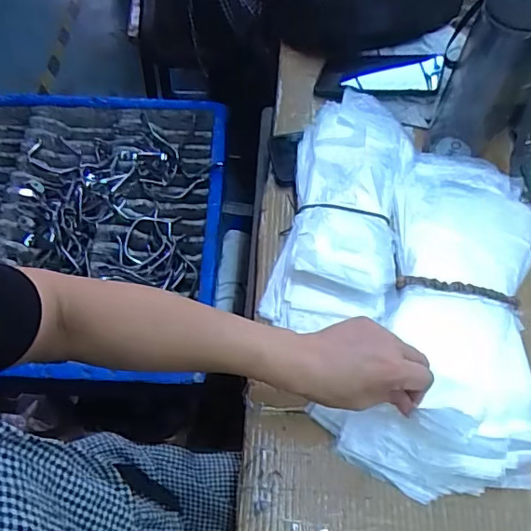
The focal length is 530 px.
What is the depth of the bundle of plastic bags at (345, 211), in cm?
59.1
